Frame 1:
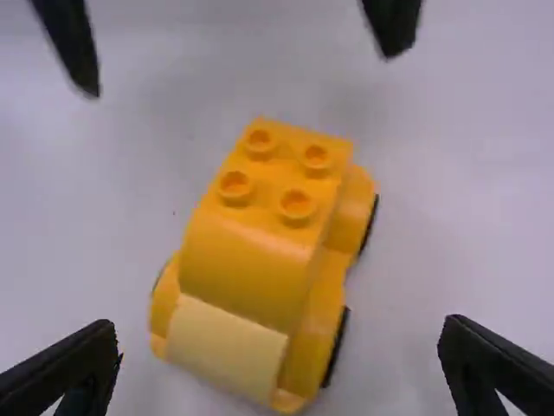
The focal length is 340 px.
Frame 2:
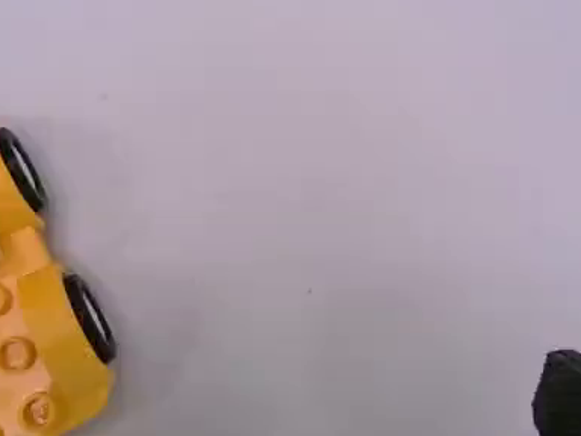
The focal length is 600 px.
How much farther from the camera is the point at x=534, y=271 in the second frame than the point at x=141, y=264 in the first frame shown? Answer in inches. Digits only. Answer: 2.5
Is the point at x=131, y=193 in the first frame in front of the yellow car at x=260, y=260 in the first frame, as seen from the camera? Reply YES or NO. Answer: NO
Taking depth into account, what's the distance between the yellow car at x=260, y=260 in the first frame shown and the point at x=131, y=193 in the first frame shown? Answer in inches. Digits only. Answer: 4.0
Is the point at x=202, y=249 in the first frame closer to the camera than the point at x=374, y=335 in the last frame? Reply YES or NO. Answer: YES
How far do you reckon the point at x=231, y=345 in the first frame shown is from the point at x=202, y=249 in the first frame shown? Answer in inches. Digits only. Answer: 1.1
